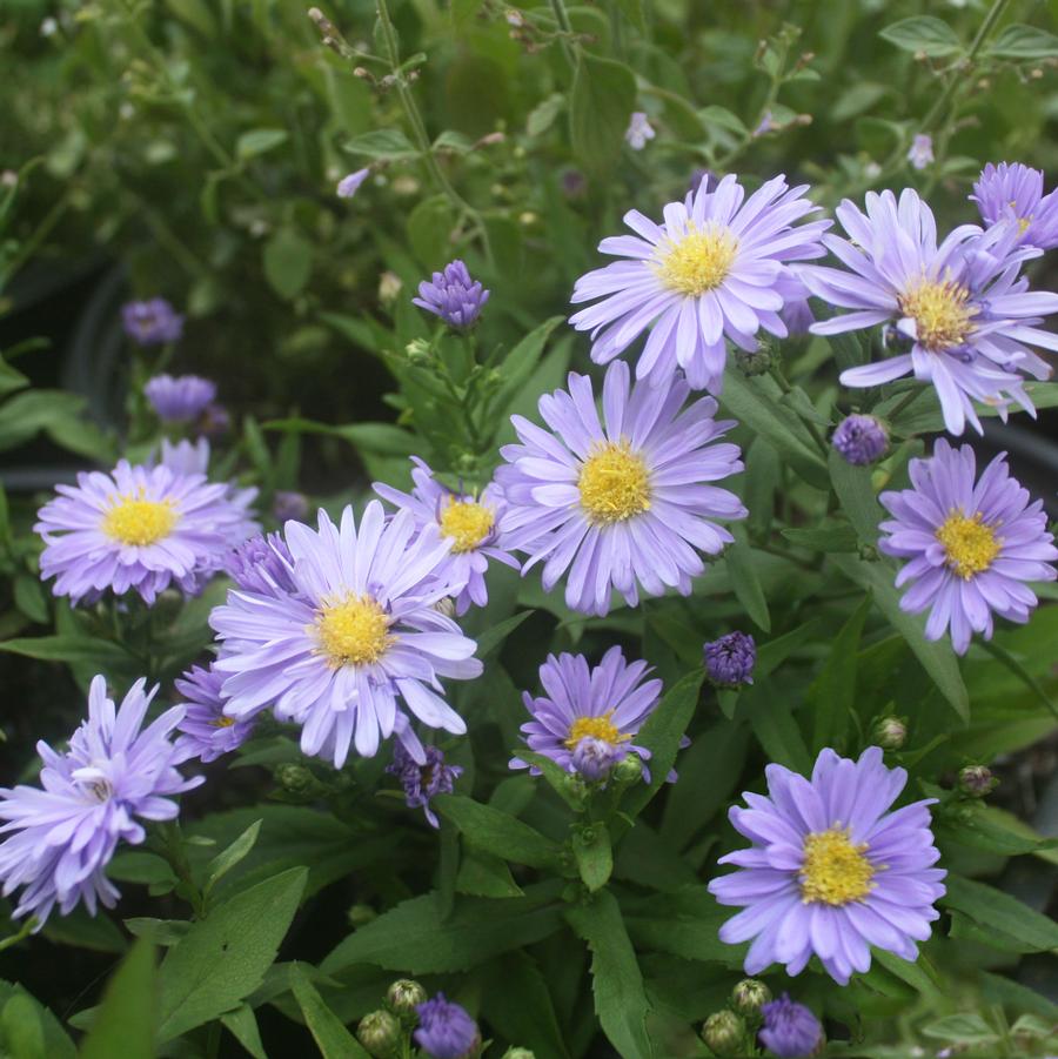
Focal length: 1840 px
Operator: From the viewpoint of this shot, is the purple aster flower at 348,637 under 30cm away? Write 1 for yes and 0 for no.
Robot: 1
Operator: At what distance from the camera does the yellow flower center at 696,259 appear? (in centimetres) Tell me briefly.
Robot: The yellow flower center at 696,259 sits about 26.3cm away.
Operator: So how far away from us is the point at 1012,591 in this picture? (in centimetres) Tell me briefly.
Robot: The camera is 25.5cm from the point at 1012,591.
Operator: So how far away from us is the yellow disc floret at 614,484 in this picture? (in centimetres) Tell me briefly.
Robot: Roughly 27.5cm.
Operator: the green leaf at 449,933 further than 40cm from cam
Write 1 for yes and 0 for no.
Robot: 0
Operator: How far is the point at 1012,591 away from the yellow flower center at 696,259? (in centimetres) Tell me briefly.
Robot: About 6.4cm, straight-line.
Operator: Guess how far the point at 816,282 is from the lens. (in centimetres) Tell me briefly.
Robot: Depth: 25.2cm.
